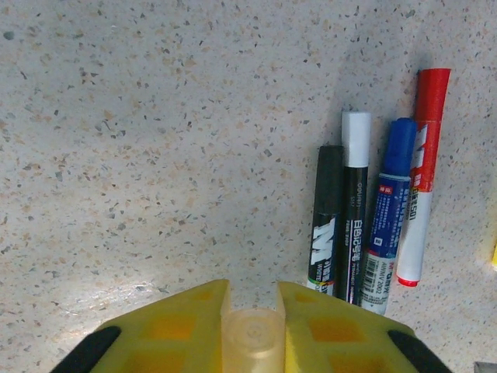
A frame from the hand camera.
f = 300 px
(1) Looking at this image, which object is farther from the gripper's fingertips: the white cap at x=356, y=123 or the blue cap at x=402, y=128?
A) the white cap
B) the blue cap
Solution: B) the blue cap
(2) would sliding the gripper to the right take it further from the red cap at x=406, y=283?
A) No
B) Yes
Solution: A) No
(3) Assuming the white cap at x=356, y=123 stays put, should the red cap at x=406, y=283 be carried down or up in the picture to reach it?
A) down
B) up
Solution: B) up
